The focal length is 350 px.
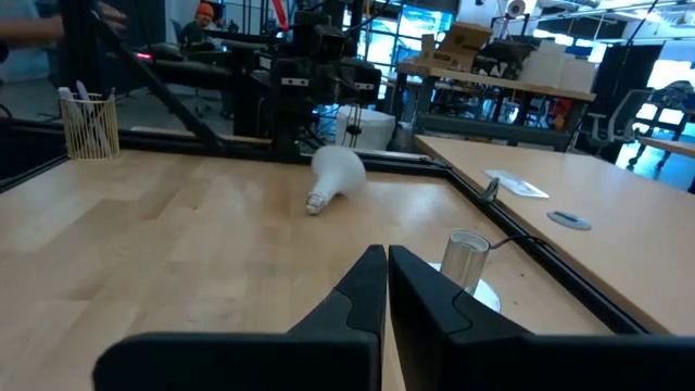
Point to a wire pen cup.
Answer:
(89, 124)

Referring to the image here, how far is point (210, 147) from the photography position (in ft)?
2.32

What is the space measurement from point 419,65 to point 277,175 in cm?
172.1

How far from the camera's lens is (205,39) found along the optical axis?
1.23m

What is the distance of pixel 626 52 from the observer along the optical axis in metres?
2.92

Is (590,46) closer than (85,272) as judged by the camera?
No

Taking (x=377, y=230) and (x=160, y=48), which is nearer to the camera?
(x=377, y=230)

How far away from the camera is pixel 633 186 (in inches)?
40.39

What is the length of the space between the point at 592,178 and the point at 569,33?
9.623 feet

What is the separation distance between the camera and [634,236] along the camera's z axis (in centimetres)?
63.3

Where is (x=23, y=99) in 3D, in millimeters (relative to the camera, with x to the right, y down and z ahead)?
(-3151, -941, 3378)

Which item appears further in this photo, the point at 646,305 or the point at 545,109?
the point at 545,109

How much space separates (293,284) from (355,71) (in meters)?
0.39

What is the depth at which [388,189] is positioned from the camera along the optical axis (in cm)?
69.1

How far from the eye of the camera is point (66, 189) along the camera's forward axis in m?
0.50

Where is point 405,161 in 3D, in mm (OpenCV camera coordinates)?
(129, -84, 835)

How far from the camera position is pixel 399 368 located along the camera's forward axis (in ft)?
0.88

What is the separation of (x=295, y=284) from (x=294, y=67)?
1.272ft

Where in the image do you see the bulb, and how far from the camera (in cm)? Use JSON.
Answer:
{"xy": [330, 173], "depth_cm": 59.1}

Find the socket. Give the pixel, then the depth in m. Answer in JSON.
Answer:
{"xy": [467, 261], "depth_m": 0.336}
